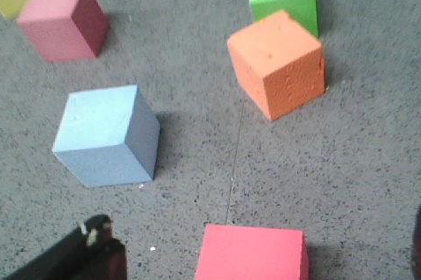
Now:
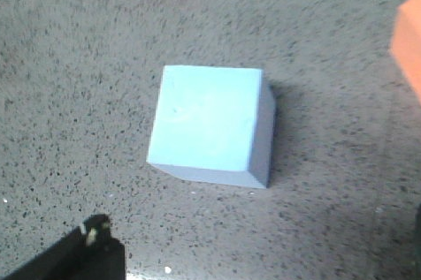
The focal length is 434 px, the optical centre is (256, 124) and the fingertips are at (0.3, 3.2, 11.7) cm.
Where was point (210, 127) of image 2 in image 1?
[99, 123]
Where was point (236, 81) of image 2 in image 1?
[120, 94]
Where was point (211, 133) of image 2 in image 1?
[100, 126]
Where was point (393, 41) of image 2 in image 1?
[236, 74]
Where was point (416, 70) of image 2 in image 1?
[248, 83]
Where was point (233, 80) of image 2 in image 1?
[117, 94]
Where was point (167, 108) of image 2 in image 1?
[70, 117]
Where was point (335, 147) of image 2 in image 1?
[203, 145]
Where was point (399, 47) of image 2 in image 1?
[238, 74]
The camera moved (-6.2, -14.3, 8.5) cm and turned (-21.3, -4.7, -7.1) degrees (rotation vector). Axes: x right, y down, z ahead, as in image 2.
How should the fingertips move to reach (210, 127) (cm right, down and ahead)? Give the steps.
Match in image 1: (99, 123)
Lens distortion: small
Corrected for the turn = (99, 123) rotated by (21.3, 4.7, 7.1) degrees = (139, -63)
Shift in y = -63 - 127 = -190 px
Pixels from centre = -63 - 124 = -187 px
Depth = (focal length · move down - pixels from centre · move ahead) / shift = (434 · (-14.3) - (-187) · 8.5) / (-190) = (-6206.2 - (-1589.5)) / (-190) = -4616.7 / (-190) = 24.3 cm
Right of the camera = (x - centre x) · depth / focal length = (210 - 256) · 24.3 / 434 = -2.6 cm
Down from the camera = (y - centre y) · depth / focal length = (127 - 124) · 24.3 / 434 = 0.2 cm
From the fingertips = (right, down, depth) - fingertips = (-2.6, 0.2, 24.3) - (0.3, 3.2, 11.7) = (-2.9, -3.0, 12.6) cm
Is that point where the fingertips would close? no
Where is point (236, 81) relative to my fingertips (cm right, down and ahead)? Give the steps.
Match in image 1: (120, 94)
Lens distortion: small
Corrected for the turn = (120, 94) rotated by (21.3, 4.7, 7.1) degrees = (162, -94)
Shift in y = -94 - 81 = -175 px
Pixels from centre = -94 - 124 = -218 px
Depth = (focal length · move down - pixels from centre · move ahead) / shift = (434 · (-14.3) - (-218) · 8.5) / (-175) = (-6206.2 - (-1853)) / (-175) = -4353.2 / (-175) = 24.9 cm
Right of the camera = (x - centre x) · depth / focal length = (236 - 256) · 24.9 / 434 = -1.1 cm
Down from the camera = (y - centre y) · depth / focal length = (81 - 124) · 24.9 / 434 = -2.5 cm
From the fingertips = (right, down, depth) - fingertips = (-1.1, -2.5, 24.9) - (0.3, 3.2, 11.7) = (-1.4, -5.7, 13.2) cm
Is that point where the fingertips would close? no
